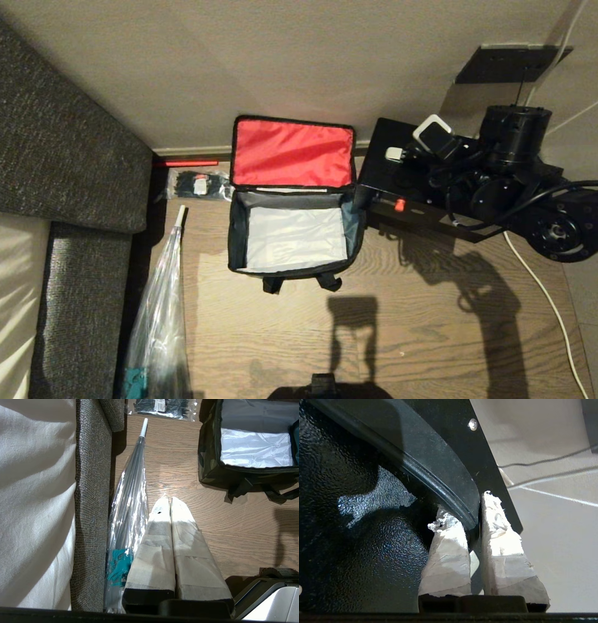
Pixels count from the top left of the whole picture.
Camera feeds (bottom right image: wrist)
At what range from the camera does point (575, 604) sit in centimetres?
45.7

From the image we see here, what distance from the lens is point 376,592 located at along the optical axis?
12.1 cm

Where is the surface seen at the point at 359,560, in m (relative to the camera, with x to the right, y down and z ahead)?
(-0.049, 0.028, 0.113)

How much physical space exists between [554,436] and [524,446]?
65mm

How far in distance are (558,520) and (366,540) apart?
0.524 meters

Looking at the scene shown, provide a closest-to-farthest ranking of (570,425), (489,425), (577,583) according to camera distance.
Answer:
(570,425) < (489,425) < (577,583)

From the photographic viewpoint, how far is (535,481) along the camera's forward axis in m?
0.467

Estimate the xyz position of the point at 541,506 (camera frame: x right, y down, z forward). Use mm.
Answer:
(252, -12, 535)

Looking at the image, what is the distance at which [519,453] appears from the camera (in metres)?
0.380

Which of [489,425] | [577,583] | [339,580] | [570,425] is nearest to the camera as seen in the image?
[339,580]

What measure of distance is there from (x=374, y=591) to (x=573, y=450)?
0.329 metres

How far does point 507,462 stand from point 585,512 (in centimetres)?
23.2

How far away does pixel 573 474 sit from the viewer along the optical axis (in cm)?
36.6

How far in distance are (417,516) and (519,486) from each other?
1.532 feet

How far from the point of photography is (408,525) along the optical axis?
12.5cm

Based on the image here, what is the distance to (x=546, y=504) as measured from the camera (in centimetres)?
52.6

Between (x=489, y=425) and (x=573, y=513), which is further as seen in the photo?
(x=573, y=513)

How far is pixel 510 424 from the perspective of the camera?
31.9cm

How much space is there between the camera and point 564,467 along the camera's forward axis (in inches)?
14.02

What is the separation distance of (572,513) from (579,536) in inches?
2.23

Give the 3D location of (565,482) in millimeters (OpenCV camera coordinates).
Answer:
(246, -60, 415)

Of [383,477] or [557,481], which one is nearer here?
[383,477]

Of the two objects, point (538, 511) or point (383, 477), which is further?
point (538, 511)
